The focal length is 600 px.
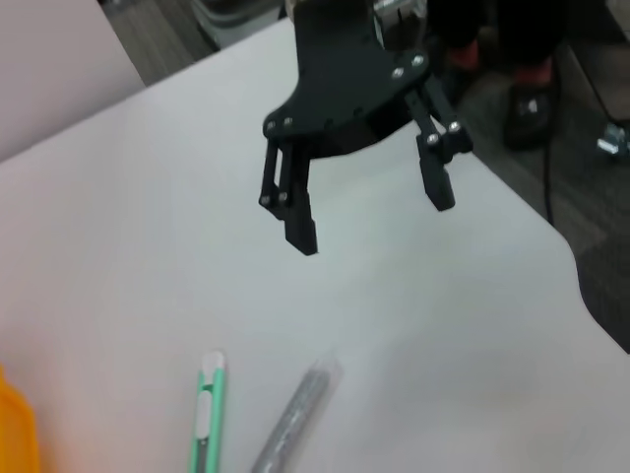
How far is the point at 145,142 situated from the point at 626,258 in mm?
922

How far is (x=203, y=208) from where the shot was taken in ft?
1.583

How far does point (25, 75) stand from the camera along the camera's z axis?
575mm

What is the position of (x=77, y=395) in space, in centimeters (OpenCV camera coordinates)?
(-15.4, 10.4, 40.3)

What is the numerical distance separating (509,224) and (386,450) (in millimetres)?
168

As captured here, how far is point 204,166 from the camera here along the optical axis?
514 mm

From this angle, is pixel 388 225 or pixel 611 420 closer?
pixel 611 420

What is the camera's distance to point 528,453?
30.7 cm

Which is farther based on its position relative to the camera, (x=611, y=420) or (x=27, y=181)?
(x=27, y=181)

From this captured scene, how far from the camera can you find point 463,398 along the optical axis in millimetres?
333

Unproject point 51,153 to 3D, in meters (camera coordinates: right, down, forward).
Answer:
(-0.248, -0.083, 0.585)

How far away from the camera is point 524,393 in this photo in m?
0.326

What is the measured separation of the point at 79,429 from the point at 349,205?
0.236 metres

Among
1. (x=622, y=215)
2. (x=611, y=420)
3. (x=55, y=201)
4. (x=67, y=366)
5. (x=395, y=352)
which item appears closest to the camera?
(x=611, y=420)

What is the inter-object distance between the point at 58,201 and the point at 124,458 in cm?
26.2

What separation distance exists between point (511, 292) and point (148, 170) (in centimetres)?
32.4

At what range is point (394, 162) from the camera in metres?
0.458

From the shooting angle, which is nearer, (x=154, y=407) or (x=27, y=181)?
(x=154, y=407)

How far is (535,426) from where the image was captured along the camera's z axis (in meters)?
0.314

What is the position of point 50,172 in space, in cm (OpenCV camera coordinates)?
(-24.0, -6.2, 56.5)

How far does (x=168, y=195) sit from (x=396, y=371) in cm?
25.3

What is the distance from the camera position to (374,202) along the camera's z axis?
1.435 feet

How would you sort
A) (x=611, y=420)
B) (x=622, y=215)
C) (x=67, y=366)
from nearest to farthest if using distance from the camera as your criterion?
(x=611, y=420), (x=67, y=366), (x=622, y=215)
